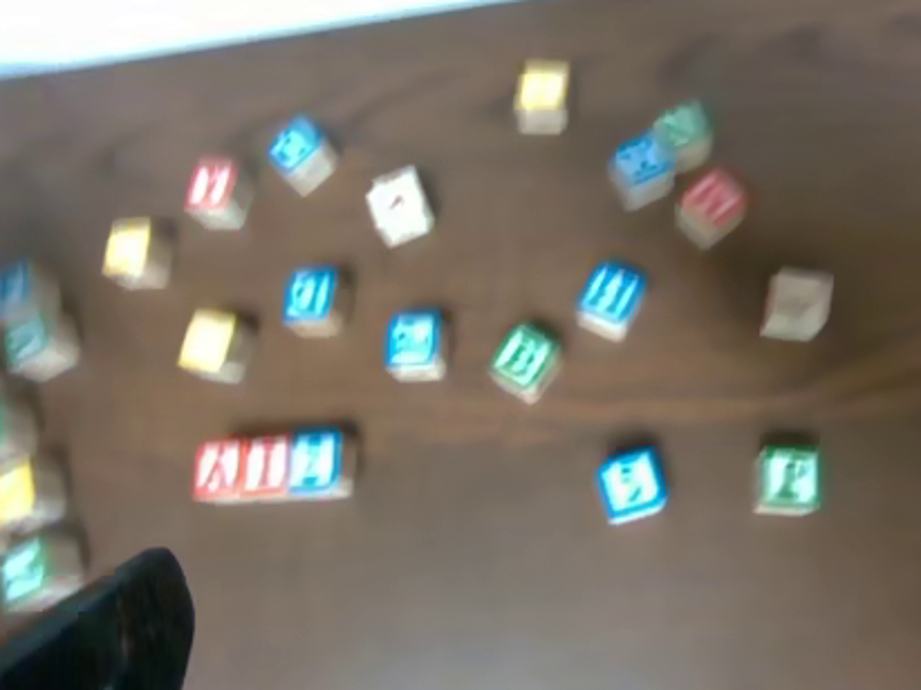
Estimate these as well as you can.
Question: What is the depth value of the pale picture cube @ column 801, row 290? A rough figure will do. Tell me briefly.
Answer: Approximately 0.43 metres.

Question: How broad is the yellow cube @ column 218, row 337? A rough figure will do. Tell me briefly.
Answer: Best guess: 0.04 metres.

Question: Could you tell me whether the pale picture cube @ column 801, row 290 would fit into a gap 0.02 metres wide? (yes/no)
Answer: No.

Question: What's the depth of the yellow cube @ column 218, row 337 in this frame? A rough figure will do. Tell me briefly.
Answer: 0.47 metres.

